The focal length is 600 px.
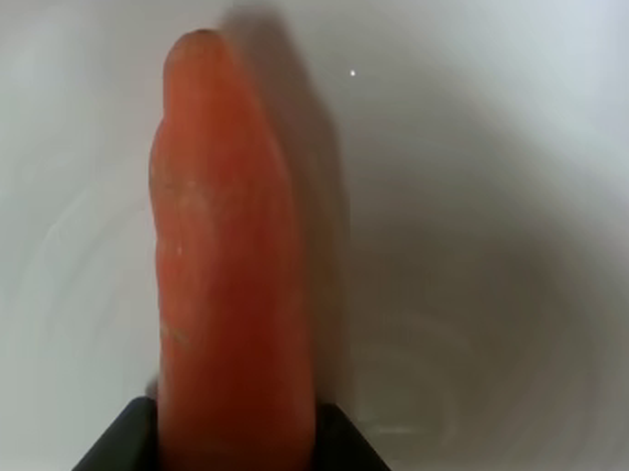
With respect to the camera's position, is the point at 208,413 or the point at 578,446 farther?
the point at 578,446

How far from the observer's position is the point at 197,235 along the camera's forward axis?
7.3 centimetres

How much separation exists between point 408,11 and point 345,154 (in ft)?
0.063

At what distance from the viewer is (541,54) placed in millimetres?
78

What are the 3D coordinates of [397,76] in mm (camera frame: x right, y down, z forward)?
(10, -20, 77)

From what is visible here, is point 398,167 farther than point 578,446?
No

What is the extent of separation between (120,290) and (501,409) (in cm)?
6.5

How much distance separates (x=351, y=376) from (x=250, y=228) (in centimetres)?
3.4

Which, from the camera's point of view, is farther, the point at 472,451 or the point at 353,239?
the point at 472,451

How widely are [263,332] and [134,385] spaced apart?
0.105 feet

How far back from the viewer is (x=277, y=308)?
0.249ft

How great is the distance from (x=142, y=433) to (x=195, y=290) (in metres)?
0.022

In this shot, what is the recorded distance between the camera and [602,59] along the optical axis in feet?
0.257

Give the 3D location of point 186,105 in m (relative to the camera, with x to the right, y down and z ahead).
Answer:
(-0.016, -0.016, 0.070)

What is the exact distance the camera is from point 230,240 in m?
0.073

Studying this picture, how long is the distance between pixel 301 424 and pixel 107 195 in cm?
4.1

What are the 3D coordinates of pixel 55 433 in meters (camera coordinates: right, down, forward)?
(-0.044, 0.034, 0.098)

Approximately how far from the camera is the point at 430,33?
75 mm

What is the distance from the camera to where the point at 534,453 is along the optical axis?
0.108m

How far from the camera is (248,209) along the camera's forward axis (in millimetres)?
73

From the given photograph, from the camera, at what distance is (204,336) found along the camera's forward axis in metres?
0.075
